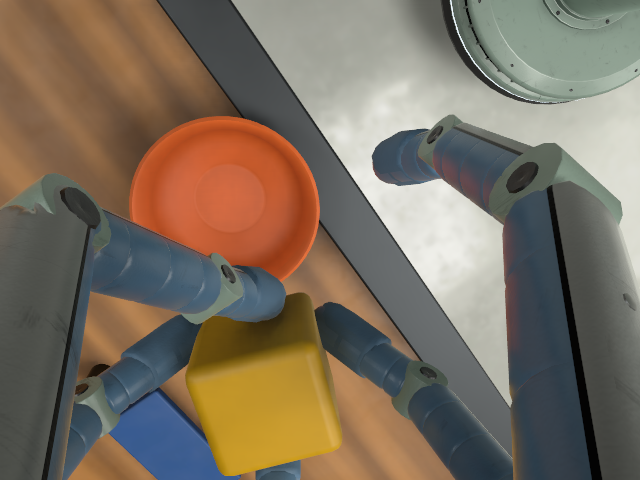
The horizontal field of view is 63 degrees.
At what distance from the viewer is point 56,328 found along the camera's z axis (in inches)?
2.37

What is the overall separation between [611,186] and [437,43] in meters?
0.568

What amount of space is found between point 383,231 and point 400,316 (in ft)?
0.214

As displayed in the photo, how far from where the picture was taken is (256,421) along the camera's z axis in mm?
147

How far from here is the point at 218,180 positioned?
0.335 m

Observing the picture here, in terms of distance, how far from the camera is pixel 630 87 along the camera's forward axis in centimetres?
122.8

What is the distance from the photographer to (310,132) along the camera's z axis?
32.8cm

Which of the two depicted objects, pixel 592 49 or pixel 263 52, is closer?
pixel 263 52

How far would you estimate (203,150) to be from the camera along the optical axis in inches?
12.73

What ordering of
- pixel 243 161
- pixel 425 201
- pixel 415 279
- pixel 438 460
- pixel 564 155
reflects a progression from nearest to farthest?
pixel 564 155 → pixel 243 161 → pixel 415 279 → pixel 438 460 → pixel 425 201

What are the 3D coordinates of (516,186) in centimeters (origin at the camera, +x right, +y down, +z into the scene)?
(2.9, -0.8, 7.9)

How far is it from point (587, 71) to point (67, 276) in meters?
1.047

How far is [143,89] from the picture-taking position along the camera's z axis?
321 mm

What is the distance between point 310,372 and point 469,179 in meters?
0.072

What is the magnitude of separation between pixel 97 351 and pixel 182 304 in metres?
0.297

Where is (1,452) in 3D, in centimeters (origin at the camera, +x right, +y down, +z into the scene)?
(-2.8, 1.8, 4.6)

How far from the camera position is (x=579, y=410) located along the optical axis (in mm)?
48

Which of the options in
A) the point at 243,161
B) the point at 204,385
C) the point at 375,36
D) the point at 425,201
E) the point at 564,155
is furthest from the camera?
the point at 425,201

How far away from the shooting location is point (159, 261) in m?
0.098

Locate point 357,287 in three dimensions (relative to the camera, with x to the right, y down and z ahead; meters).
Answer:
(0.027, 0.034, 0.377)

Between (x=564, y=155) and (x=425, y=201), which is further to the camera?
(x=425, y=201)

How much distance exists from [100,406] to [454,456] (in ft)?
0.306
